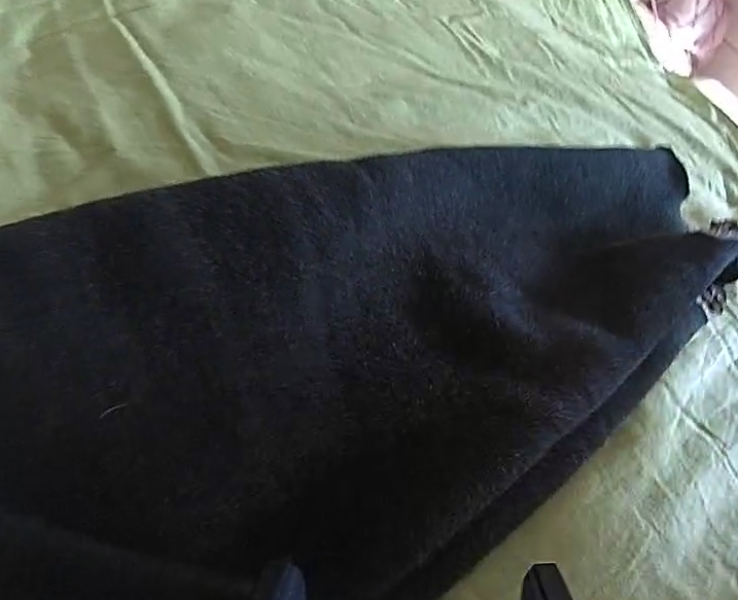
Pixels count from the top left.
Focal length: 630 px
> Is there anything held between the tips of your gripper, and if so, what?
Nothing held between them
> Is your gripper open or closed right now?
Open
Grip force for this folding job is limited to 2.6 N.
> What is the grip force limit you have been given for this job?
The grip force limit is 2.6 N.
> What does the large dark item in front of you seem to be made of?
Soft, fuzzy fabric
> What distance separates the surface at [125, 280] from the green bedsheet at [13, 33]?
204 mm.
